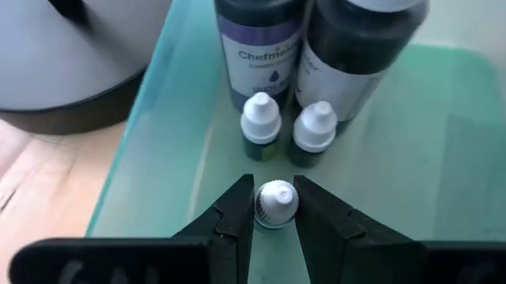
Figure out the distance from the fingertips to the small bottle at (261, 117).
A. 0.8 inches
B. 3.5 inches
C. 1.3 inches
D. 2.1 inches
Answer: C.
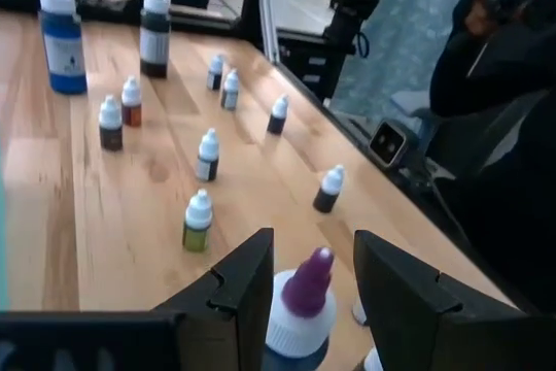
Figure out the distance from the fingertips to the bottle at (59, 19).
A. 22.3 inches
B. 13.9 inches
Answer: B.
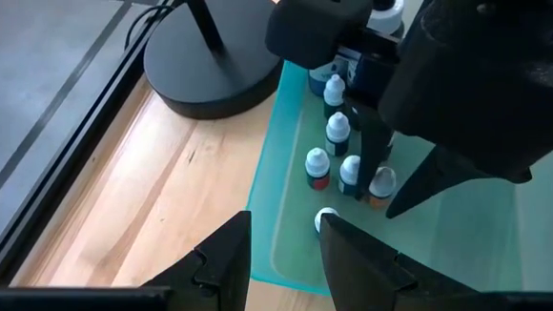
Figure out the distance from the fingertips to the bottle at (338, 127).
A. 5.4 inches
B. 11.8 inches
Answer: A.
